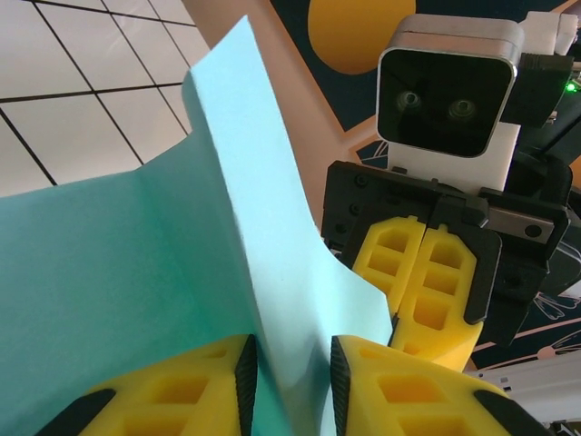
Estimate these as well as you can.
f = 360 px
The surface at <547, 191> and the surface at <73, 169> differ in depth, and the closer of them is the surface at <547, 191>.
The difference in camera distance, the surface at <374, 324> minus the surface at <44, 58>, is -22.5 cm.
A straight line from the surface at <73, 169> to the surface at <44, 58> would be 11.6 cm long.
